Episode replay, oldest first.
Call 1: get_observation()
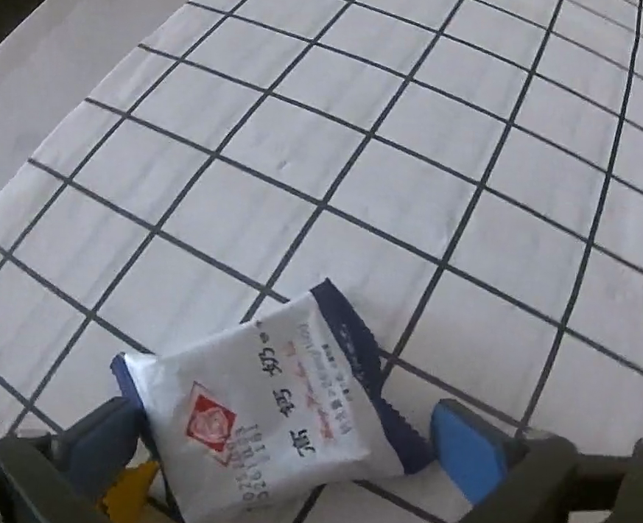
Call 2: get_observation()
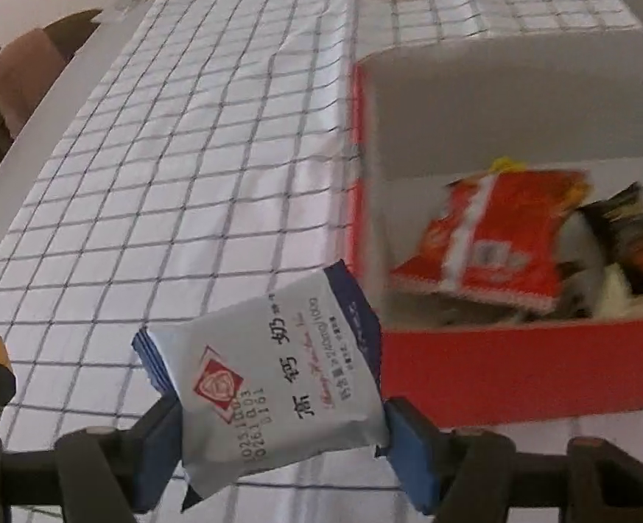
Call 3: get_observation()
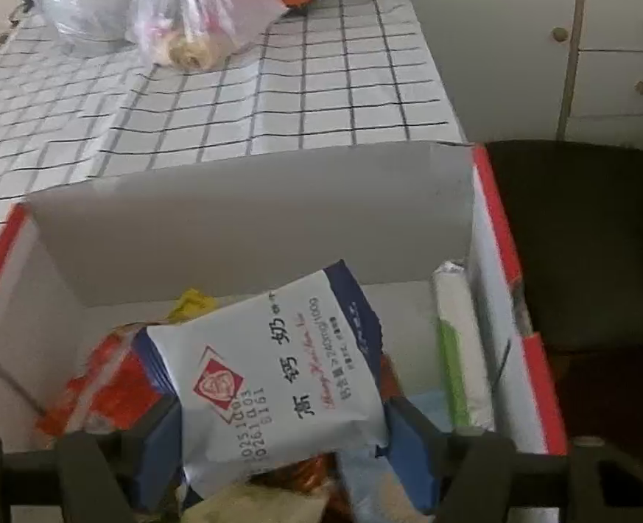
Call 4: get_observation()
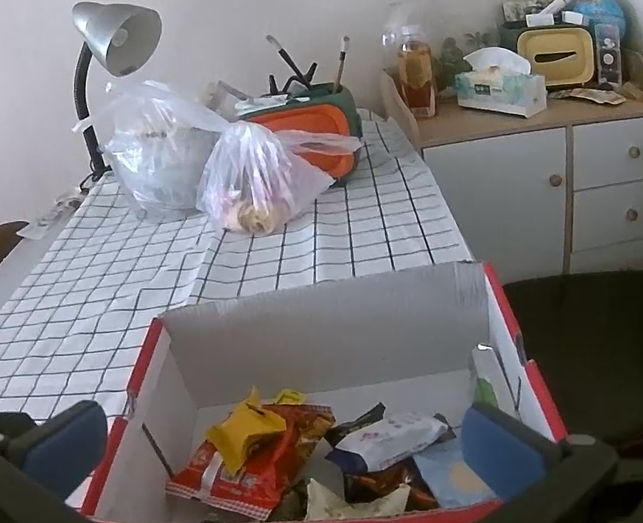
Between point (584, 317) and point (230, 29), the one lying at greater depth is point (230, 29).
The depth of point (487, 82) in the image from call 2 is 34.3 cm.
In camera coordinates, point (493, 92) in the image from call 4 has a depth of 96.3 cm.
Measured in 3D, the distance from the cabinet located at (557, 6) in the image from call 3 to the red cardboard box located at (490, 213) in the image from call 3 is 67.2 cm.
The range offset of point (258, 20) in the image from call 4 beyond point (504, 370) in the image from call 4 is 71.6 cm.
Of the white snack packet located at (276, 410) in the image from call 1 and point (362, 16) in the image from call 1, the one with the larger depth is point (362, 16) in the image from call 1.
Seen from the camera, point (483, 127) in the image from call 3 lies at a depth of 90.6 cm.
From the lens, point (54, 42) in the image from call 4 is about 109.7 cm away.
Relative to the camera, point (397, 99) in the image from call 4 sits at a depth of 100.0 cm.
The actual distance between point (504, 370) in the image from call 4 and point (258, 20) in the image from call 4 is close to 97.9 cm.
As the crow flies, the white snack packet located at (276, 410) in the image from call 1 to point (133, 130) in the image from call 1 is 13.3 cm.
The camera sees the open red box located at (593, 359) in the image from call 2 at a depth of 20.7 cm.
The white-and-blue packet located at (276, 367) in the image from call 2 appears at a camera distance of 13.8 cm.
